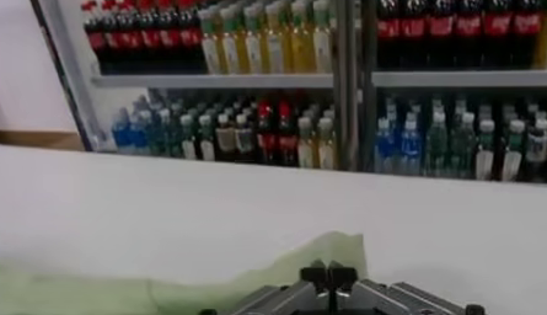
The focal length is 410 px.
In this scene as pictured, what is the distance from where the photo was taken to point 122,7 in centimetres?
141.4

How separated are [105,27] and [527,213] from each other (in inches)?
54.65

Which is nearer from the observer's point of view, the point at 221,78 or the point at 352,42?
the point at 352,42

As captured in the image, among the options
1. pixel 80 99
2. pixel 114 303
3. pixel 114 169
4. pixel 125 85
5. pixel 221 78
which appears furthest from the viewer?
pixel 80 99

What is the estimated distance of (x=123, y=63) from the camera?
4.825ft

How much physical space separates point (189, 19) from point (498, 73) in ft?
2.996

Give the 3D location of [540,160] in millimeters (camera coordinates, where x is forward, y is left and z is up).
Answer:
(1080, -758, -7)

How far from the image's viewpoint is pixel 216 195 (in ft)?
1.696

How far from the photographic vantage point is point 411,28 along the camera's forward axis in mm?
1096

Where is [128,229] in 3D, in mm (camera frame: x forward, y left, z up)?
(475, 162, -82)

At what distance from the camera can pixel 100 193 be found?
561 mm

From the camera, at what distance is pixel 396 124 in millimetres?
1242

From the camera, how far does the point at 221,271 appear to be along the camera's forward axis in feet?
1.273

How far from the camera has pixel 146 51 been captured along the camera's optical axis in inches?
55.58

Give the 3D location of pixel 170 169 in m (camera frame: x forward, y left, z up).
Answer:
(0.600, 0.145, -0.018)

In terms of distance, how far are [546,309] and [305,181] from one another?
0.298 m

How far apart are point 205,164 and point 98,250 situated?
19.6cm

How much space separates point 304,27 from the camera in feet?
3.955

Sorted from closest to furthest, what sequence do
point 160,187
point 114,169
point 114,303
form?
1. point 114,303
2. point 160,187
3. point 114,169

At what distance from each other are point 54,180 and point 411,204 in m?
0.496

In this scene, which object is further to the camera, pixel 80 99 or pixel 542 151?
pixel 80 99

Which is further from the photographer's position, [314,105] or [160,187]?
[314,105]

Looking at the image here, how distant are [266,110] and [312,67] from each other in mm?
219
